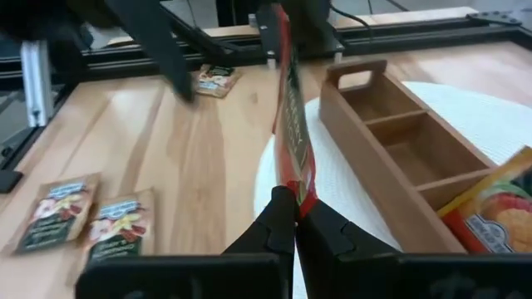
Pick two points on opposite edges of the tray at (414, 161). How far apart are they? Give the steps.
Actual span ~ 9.3 cm
Opposite edges: (367, 191), (438, 116)
Apparent span = sqrt((438 - 367)**2 + (191 - 116)**2) = 103 px
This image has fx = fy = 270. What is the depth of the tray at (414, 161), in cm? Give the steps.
Distance = focal length * actual span / apparent span = 270 * 9.3 / 103 = 24.4 cm
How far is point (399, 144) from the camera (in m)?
0.269
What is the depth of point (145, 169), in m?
0.283
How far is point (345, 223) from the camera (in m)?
0.073
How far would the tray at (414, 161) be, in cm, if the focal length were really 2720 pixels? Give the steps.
Distance = focal length * actual span / apparent span = 2720 * 9.3 / 103 = 245.6 cm
